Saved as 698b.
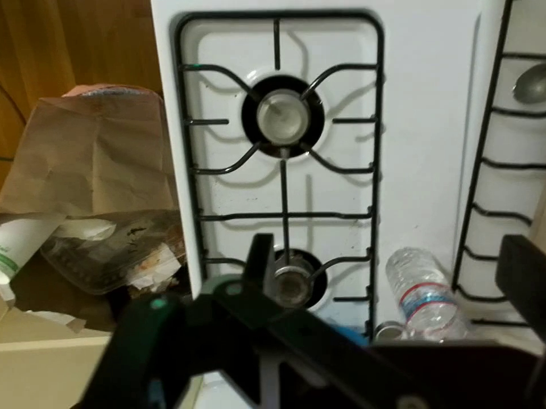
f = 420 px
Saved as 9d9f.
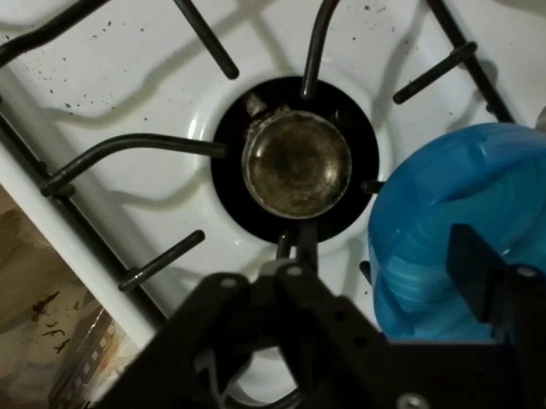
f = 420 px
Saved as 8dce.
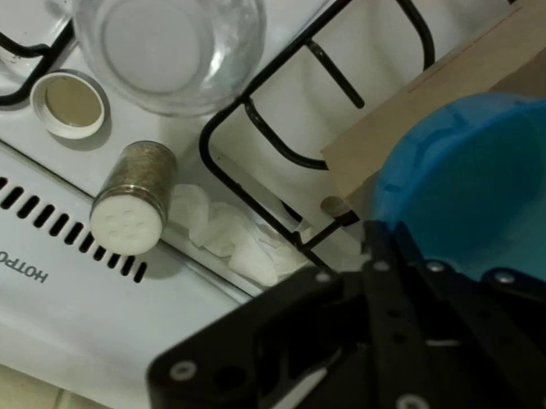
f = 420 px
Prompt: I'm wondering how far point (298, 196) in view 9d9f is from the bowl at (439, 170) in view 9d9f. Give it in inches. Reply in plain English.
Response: The segment joining the bowl at (439, 170) in view 9d9f and point (298, 196) in view 9d9f has a length of 3.7 inches.

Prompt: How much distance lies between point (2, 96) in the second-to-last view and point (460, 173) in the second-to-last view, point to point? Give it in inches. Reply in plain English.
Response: The distance from point (2, 96) in the second-to-last view to point (460, 173) in the second-to-last view is 9.4 inches.

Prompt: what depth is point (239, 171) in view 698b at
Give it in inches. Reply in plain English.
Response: Point (239, 171) in view 698b lies at roughly 21.1 inches from the camera.

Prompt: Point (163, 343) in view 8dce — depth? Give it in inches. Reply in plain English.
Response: The picture puts point (163, 343) in view 8dce at a depth of 12.3 inches.

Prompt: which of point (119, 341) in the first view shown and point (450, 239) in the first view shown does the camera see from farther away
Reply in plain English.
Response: Of the pair point (119, 341) in the first view shown and point (450, 239) in the first view shown, the one farther out is point (450, 239) in the first view shown.

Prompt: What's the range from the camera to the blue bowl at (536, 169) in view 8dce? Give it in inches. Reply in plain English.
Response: By my estimate, the blue bowl at (536, 169) in view 8dce is 7.6 inches from the camera.

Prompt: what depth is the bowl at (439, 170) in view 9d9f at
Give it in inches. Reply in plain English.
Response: The bowl at (439, 170) in view 9d9f appears at a camera distance of 6.1 inches.

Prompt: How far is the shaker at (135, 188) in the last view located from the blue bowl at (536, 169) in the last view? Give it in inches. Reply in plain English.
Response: Between the shaker at (135, 188) in the last view and the blue bowl at (536, 169) in the last view, the distance is 8.4 inches.

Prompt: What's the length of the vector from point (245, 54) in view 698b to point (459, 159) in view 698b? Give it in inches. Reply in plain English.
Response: The distance from point (245, 54) in view 698b to point (459, 159) in view 698b is 11.1 inches.

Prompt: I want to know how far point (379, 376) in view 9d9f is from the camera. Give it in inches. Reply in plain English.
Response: In camera coordinates, point (379, 376) in view 9d9f has a depth of 2.9 inches.

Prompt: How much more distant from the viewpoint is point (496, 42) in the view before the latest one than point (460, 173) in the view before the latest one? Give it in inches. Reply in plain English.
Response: Taking point (460, 173) in the view before the latest one as the reference, point (496, 42) in the view before the latest one is farther away by 2.8 inches.

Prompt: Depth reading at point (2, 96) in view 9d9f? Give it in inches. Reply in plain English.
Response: Point (2, 96) in view 9d9f appears at a camera distance of 9.5 inches.

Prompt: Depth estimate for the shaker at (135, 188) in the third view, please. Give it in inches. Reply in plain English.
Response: The z-distance from the camera to the shaker at (135, 188) in the third view is 9.9 inches.

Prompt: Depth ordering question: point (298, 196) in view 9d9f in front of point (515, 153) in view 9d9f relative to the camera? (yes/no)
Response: no

